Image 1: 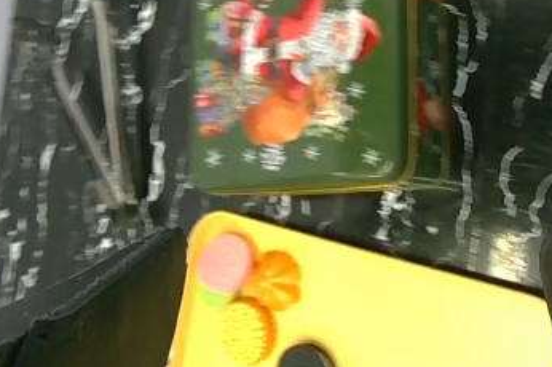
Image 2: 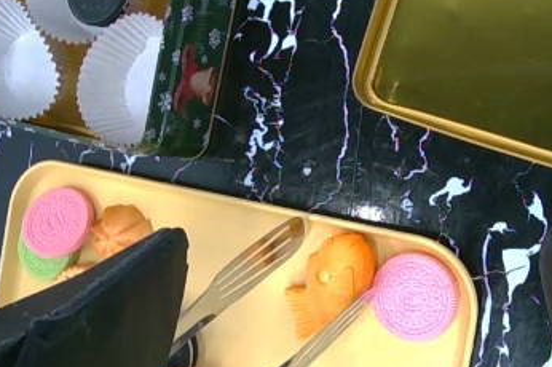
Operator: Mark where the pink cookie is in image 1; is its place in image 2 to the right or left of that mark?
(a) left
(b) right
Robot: b
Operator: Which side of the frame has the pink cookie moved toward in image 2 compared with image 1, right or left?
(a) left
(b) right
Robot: b
